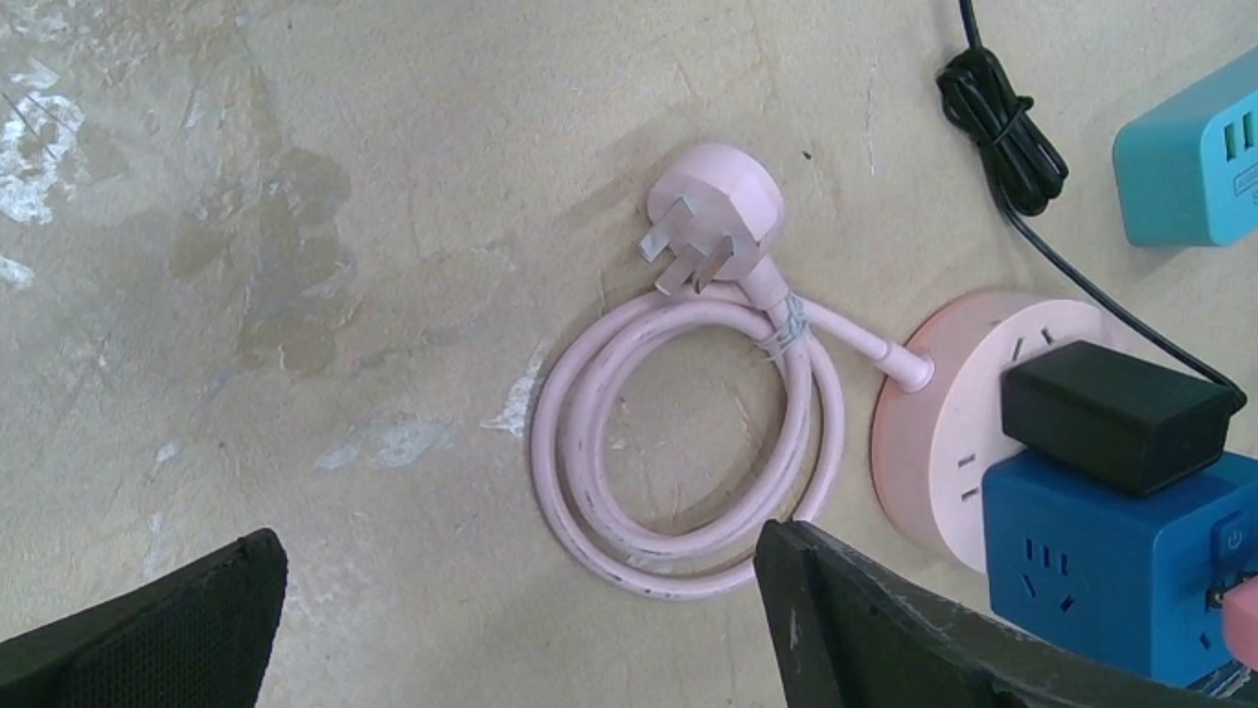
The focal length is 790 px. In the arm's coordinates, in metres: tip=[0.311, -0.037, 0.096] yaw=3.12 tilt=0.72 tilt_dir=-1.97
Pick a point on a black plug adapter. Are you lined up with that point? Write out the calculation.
Black plug adapter: at (1124, 418)
Where the gripper would land, going straight down: (452, 438)
Offset right in the image ≈ 0.180 m
Offset up in the image ≈ 0.010 m
Image right, in the arm's axes = (cos(yaw), sin(yaw)) = (cos(3.12), sin(3.12)) = (-1.000, 0.022)
Image up, in the arm's axes = (-sin(yaw), cos(yaw)) = (-0.022, -1.000)
Move = offset right × image right + offset up × image up = 0.180 × (-1.000, 0.022) + 0.010 × (-0.022, -1.000) = (-0.180, -0.006) m
Goal = tip + move = (0.311, -0.037) + (-0.180, -0.006) = (0.131, -0.043) m
Distance to move = √((-0.180)² + (-0.006)²) = 0.180 m
Lined up (within 0.02 m)? 0.180 ≥ 0.02, so no
